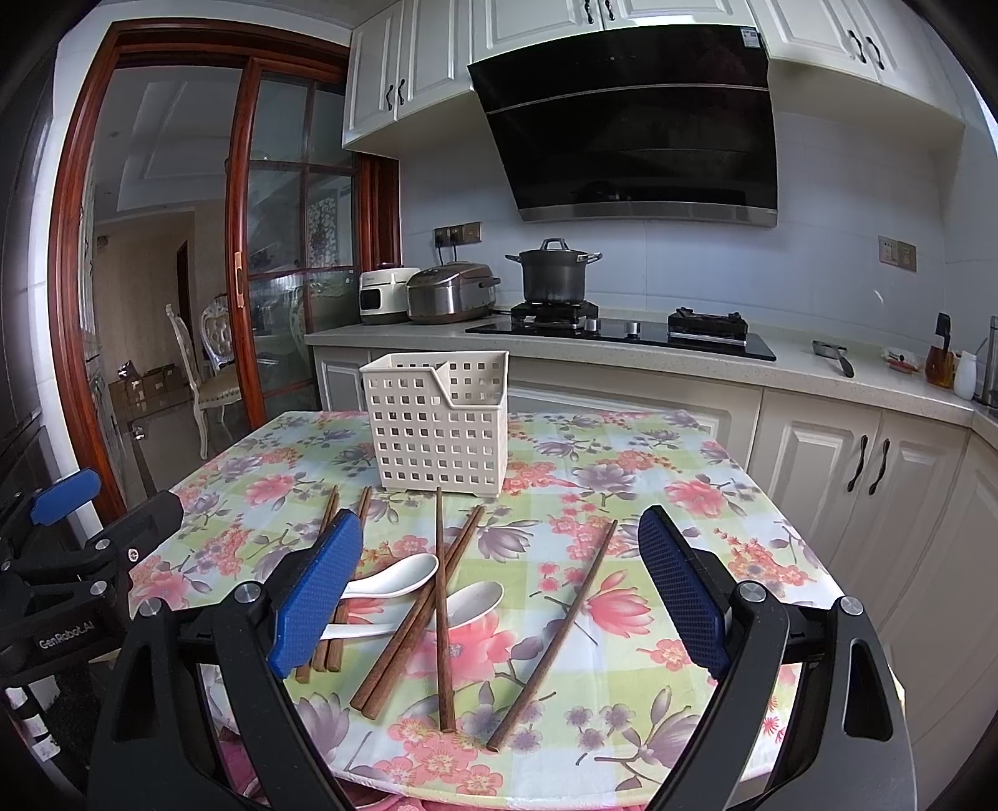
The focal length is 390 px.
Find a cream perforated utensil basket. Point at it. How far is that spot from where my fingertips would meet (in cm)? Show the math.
Where the fingertips would meet: pixel (504, 518), depth ~ 12.9 cm
Cream perforated utensil basket: pixel (440, 422), depth ~ 39.4 cm
Ahead = object depth - fingertip depth = 39.4 - 12.9 = 26.5 cm
Right of the fingertips ~ -6.4 cm
Down from the fingertips ~ -2.7 cm
Distance = sqrt(ahead**2 + right**2 + down**2) = sqrt(26.5**2 + (-6.4)**2 + (-2.7)**2) = 27.4 cm
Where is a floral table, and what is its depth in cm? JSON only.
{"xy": [655, 475], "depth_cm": 45.3}
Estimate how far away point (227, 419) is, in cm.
286.4
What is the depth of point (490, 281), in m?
1.388
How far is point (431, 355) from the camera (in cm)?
45.3
